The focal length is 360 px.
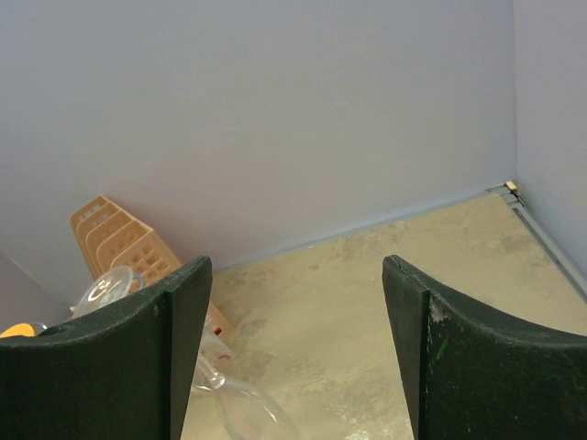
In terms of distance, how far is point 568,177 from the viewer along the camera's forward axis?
0.543 meters

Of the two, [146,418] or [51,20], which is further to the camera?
[51,20]

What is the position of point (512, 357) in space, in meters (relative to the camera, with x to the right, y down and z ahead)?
(0.036, 0.022, 0.060)

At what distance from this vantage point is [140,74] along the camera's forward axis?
0.632 metres

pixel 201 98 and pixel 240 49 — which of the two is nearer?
pixel 240 49

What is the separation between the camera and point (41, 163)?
0.746 metres

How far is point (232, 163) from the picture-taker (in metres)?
0.738

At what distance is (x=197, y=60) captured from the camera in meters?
0.617

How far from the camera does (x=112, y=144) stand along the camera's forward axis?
718 millimetres

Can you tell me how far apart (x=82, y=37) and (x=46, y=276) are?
2.146 feet

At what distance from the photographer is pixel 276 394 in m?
0.574

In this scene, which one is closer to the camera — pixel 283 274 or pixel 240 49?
pixel 240 49

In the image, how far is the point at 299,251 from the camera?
824 mm

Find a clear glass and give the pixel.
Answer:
(240,403)

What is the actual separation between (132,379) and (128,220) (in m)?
0.659

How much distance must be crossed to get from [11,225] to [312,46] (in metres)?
0.807

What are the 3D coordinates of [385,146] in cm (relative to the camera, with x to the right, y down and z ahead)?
(16.9, -15.5, 70.8)

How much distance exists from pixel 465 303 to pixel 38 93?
2.667 feet
